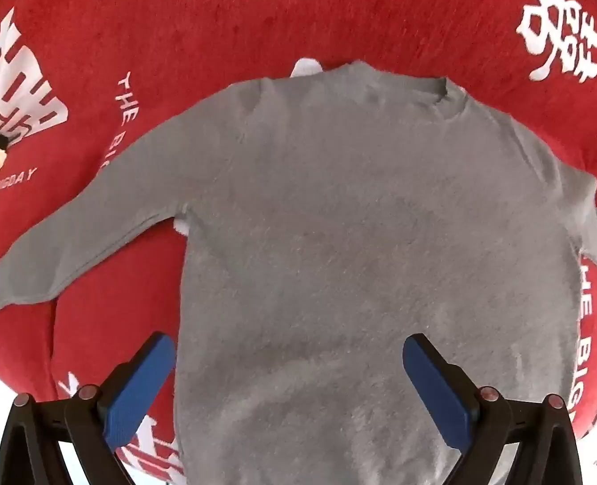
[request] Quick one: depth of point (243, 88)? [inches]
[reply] Depth: 10 in.
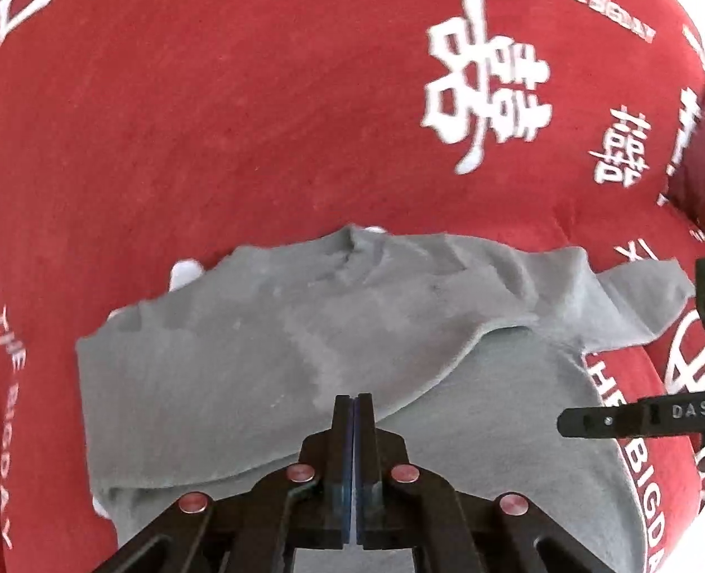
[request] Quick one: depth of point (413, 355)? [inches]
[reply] Depth: 11 in.
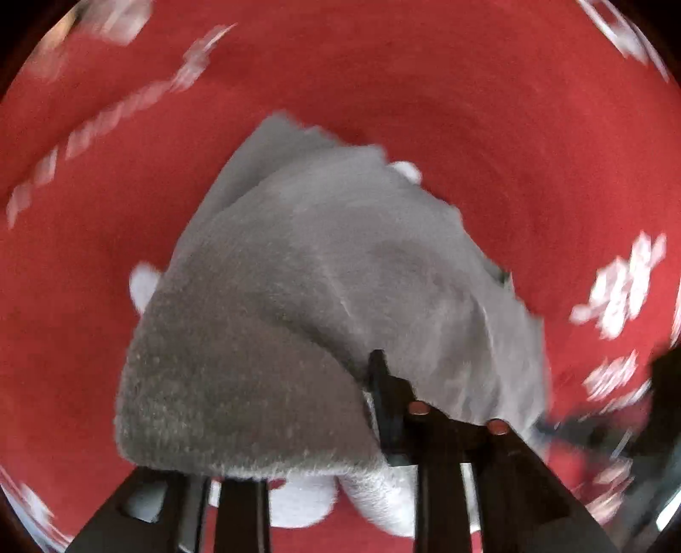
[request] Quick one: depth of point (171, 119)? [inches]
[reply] Depth: 6 in.
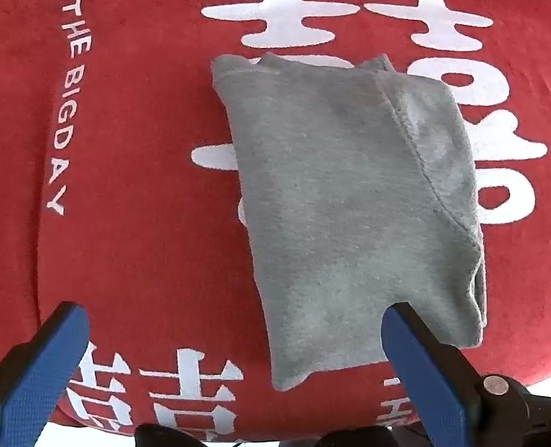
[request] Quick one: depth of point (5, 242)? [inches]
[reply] Depth: 14 in.
